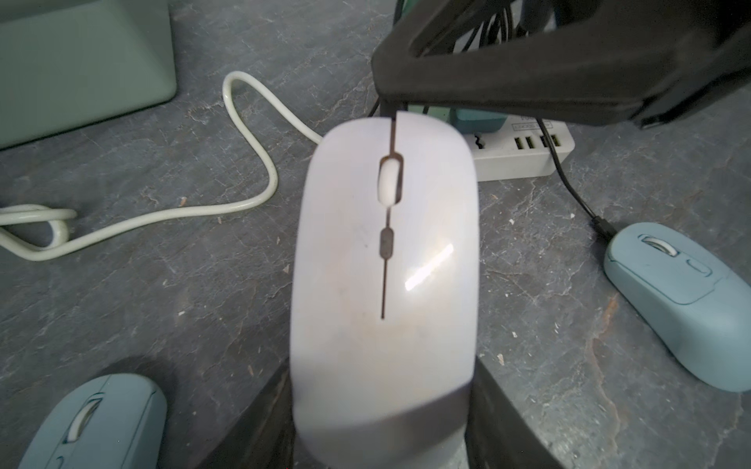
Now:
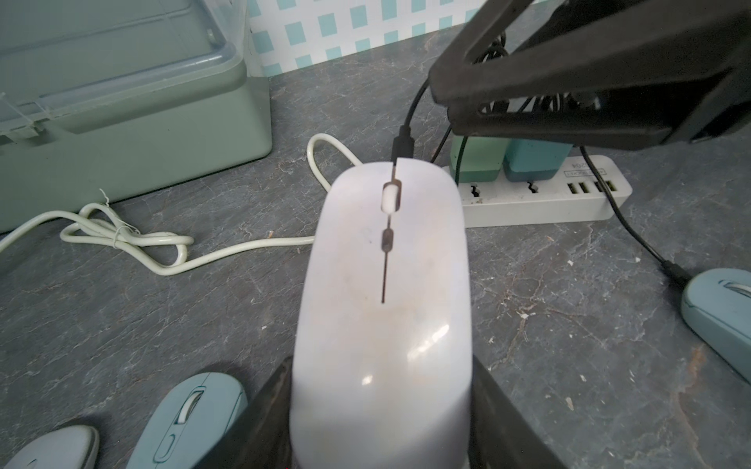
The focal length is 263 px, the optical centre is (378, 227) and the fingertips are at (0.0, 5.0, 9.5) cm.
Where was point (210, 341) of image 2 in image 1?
[113, 335]
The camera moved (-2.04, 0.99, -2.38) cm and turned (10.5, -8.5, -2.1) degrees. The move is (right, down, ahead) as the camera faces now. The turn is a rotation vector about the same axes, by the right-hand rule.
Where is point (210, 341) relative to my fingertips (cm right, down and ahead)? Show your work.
In image 1: (113, 335)
Lens distortion: small
Corrected for the turn = (113, 335) rotated by (-10.5, 8.5, 2.1) degrees = (159, 368)
Disparity in x = 159 - 210 = -51 px
Pixels from centre = 159 - 378 = -219 px
Depth = (focal length * move right - pixels from centre * move ahead) / disparity = (263 * (-2.04) - (-219) * (-2.38)) / (-51) = (-536.52 - 521.22) / (-51) = -1057.74 / (-51) = 20.7 cm
Right of the camera ~ -13.3 cm
Down from the camera ~ 8.5 cm
Offset = (right, down, depth) - fingertips = (-13.3, 8.5, 20.7) - (0.0, 5.0, 9.5) = (-13.3, 3.5, 11.2) cm
Between the fingers? no
